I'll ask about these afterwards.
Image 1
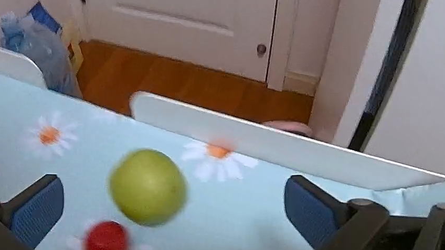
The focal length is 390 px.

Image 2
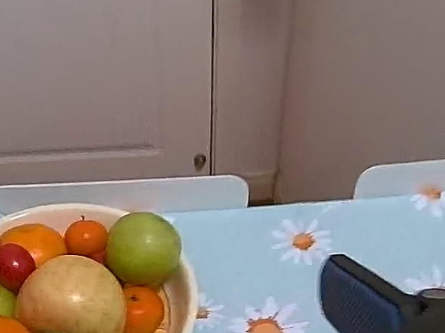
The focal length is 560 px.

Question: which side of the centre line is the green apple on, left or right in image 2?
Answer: Left.

